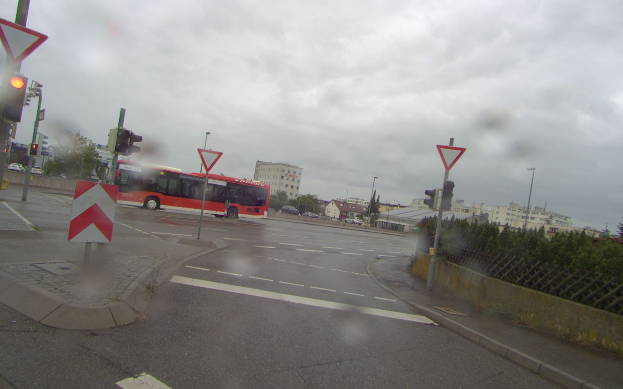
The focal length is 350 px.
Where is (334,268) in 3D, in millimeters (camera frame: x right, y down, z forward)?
(753, 2356, 11562)

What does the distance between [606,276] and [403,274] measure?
7090 mm

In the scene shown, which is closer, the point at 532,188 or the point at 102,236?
the point at 102,236

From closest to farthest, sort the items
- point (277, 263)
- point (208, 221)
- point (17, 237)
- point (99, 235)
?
point (99, 235)
point (17, 237)
point (277, 263)
point (208, 221)

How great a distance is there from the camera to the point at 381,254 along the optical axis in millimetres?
20320

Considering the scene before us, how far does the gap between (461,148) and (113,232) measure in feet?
29.6

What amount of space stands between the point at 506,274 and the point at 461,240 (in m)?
2.67

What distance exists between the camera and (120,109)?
848cm

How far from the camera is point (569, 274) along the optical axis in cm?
653

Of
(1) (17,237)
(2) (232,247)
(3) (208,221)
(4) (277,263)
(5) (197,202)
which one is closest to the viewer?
(1) (17,237)

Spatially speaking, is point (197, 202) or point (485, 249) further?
point (197, 202)

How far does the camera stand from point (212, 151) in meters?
11.6

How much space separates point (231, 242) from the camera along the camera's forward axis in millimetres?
13554

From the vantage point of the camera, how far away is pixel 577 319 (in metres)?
6.16

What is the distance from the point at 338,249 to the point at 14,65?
15091 millimetres

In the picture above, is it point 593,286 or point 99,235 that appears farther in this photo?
point 593,286

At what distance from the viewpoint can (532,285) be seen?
744 cm

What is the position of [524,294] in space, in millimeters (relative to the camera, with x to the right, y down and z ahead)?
(4336, 1961, 7160)

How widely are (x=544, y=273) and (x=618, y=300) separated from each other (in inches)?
55.2

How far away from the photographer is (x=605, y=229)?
109ft

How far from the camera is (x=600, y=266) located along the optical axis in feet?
21.0

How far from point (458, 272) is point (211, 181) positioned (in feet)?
66.4

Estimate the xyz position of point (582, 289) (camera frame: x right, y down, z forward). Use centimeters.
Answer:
(493, 167, 643)
